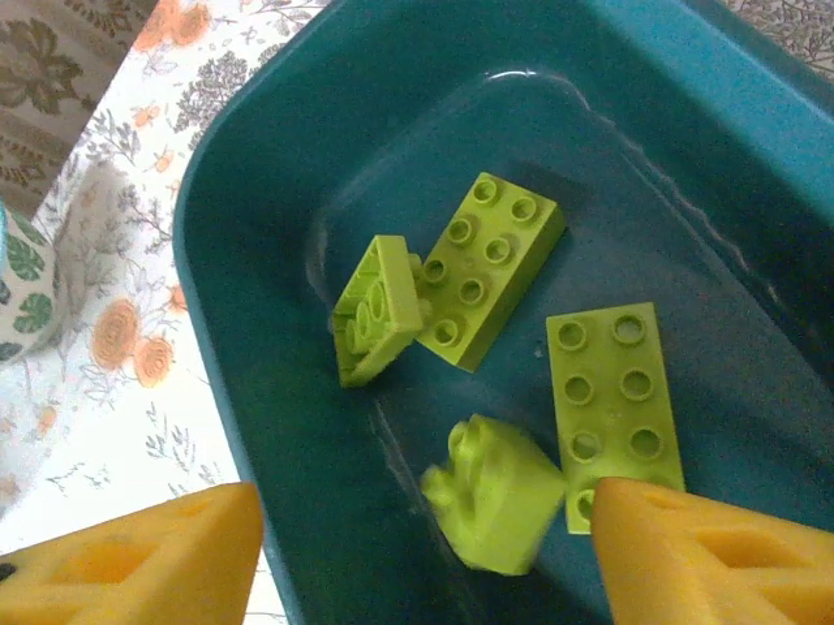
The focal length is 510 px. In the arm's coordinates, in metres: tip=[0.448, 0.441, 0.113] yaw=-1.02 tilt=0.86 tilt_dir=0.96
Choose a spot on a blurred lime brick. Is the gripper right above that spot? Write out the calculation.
Blurred lime brick: at (494, 495)
Spot straight below the gripper: (502, 498)
Error right in the picture ≈ -0.003 m
Error up in the picture ≈ 0.001 m
Picture right, in the arm's axes = (cos(yaw), sin(yaw)) = (cos(-1.02), sin(-1.02)) = (0.523, -0.852)
Picture up, in the arm's axes = (-sin(yaw), cos(yaw)) = (0.852, 0.523)
Move = error right × picture right + error up × picture up = -0.003 × (0.523, -0.852) + 0.001 × (0.852, 0.523) = (-0.001, 0.003) m
Target = tip + move = (0.448, 0.441) + (-0.001, 0.003) = (0.447, 0.444) m
Length of the move = √((-0.001)² + 0.003²) = 0.003 m
Lined up (within 0.02 m)? 0.003 < 0.02, so yes
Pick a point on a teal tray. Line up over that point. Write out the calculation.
Teal tray: at (235, 195)
Spot straight below the gripper: (502, 498)
Error right in the picture ≈ -0.094 m
Error up in the picture ≈ 0.109 m
Picture right, in the arm's axes = (cos(yaw), sin(yaw)) = (cos(-1.02), sin(-1.02)) = (0.523, -0.852)
Picture up, in the arm's axes = (-sin(yaw), cos(yaw)) = (0.852, 0.523)
Move = error right × picture right + error up × picture up = -0.094 × (0.523, -0.852) + 0.109 × (0.852, 0.523) = (0.044, 0.137) m
Target = tip + move = (0.448, 0.441) + (0.044, 0.137) = (0.492, 0.578) m
Length of the move = √(0.044² + 0.137²) = 0.144 m
Lined up to begin with (within 0.02 m)? 0.144 ≥ 0.02, so no
